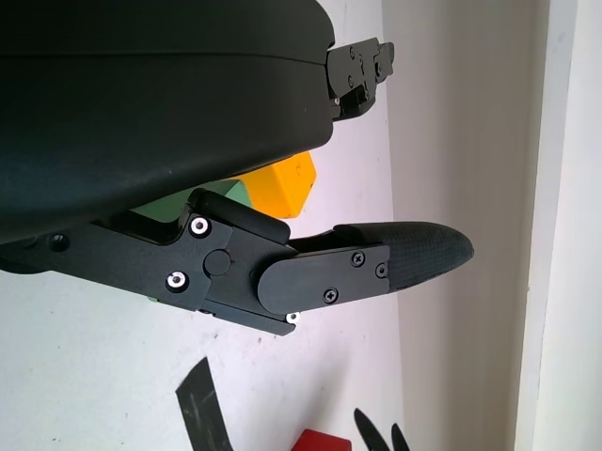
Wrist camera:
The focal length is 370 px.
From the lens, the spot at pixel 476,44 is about 0.474 m away.
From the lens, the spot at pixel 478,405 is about 0.651 m away.
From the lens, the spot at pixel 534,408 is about 0.571 m away.
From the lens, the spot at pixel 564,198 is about 0.471 m away.
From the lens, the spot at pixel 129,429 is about 0.178 m away.
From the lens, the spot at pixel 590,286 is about 0.523 m away.
